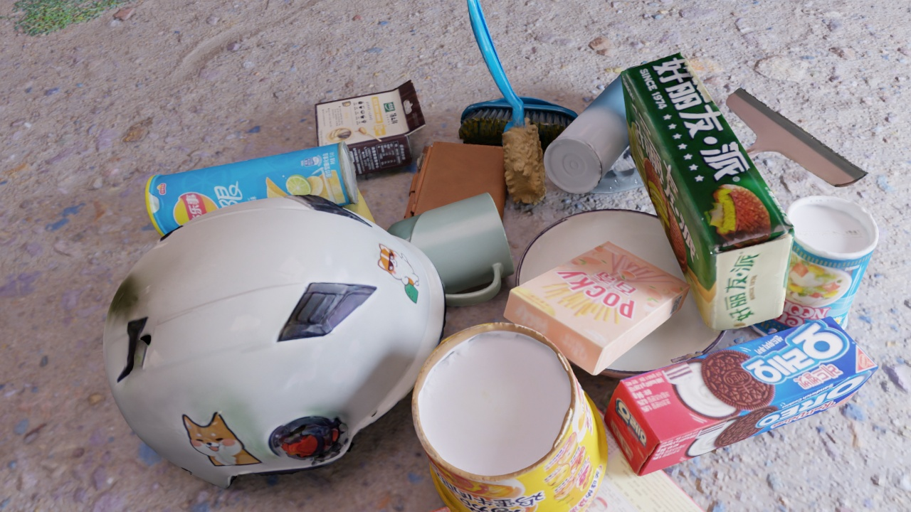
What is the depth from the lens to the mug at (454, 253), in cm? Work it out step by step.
Edges: (387, 231), (491, 196)
Real size across the view ≈ 10.3 cm
Size in pixels = √((491 − 387)² + (231 − 196)²) = 110 px
Focal length ≈ 650 px
Depth = focal length × real size / size in pixels = 650 × 10.3 / 110 = 60.9 cm
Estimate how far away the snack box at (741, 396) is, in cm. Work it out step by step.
Edges: (611, 434), (862, 350)
Real size across the view ≈ 20.6 cm
Size in pixels = √((862 − 611)² + (434 − 350)²) = 265 px
Depth = focal length × real size / size in pixels = 650 × 20.6 / 265 = 50.5 cm
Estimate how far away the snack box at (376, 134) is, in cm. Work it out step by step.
Edges: (317, 144), (424, 118)
Real size across the view ≈ 13.0 cm
Size in pixels = √((424 − 317)² + (144 − 118)²) = 110 px
Depth = focal length × real size / size in pixels = 650 × 13.0 / 110 = 76.8 cm
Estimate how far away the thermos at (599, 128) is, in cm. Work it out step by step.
Edges: (616, 77), (616, 192)
Real size across the view ≈ 12.7 cm
Size in pixels = 192 − 77 = 115 px
Depth = focal length × real size / size in pixels = 650 × 12.7 / 115 = 71.8 cm
